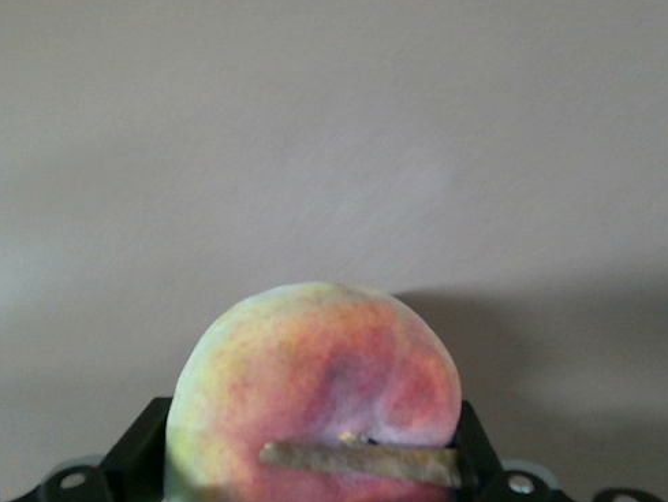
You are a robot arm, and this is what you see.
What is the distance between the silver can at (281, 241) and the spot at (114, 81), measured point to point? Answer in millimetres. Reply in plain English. I'd need a view that shows the silver can, and this one doesn't.
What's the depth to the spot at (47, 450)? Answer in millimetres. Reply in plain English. I'd estimate 259 millimetres.
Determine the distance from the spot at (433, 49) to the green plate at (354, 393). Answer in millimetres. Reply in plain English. There isn't a green plate in this view.
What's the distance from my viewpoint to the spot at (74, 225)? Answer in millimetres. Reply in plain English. Maybe 253 millimetres.
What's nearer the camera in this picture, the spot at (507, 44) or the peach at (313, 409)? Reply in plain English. The peach at (313, 409), I think.
